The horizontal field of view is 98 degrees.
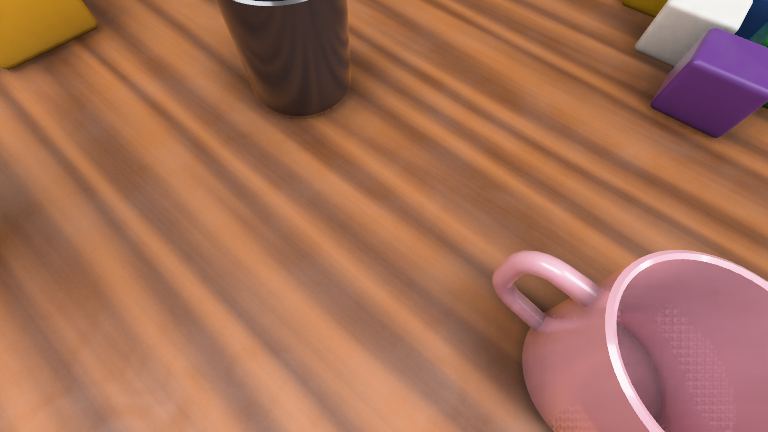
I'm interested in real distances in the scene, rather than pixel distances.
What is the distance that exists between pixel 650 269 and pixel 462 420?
0.396 ft

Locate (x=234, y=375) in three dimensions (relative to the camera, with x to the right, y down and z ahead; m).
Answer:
(-0.085, 0.091, 0.192)

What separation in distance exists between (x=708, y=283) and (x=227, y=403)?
24.2 cm

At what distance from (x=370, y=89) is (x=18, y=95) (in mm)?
302

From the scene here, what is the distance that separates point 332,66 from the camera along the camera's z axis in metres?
0.26

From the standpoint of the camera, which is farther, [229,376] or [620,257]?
[620,257]

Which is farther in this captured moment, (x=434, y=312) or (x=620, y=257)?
(x=620, y=257)

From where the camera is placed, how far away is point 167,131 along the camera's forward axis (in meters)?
0.28

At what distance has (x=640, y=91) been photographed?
0.31m

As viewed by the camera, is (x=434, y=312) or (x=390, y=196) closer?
(x=434, y=312)

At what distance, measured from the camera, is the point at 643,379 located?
0.19 metres

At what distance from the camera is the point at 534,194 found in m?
0.26

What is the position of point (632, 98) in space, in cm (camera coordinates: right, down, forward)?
(22.7, -10.7, 30.8)

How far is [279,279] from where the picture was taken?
219 millimetres

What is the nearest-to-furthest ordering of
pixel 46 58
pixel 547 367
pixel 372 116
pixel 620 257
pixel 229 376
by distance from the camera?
pixel 547 367 < pixel 229 376 < pixel 620 257 < pixel 372 116 < pixel 46 58

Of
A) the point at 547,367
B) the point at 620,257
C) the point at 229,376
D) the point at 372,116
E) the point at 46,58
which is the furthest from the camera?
the point at 46,58

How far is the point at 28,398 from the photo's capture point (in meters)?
0.18

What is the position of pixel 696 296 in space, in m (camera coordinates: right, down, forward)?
(0.144, 0.037, 0.156)

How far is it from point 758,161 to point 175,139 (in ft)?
1.56

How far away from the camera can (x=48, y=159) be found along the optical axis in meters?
0.26

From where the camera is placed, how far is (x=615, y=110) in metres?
0.30

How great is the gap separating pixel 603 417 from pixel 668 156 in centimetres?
24.5

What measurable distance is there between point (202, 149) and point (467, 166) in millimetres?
210
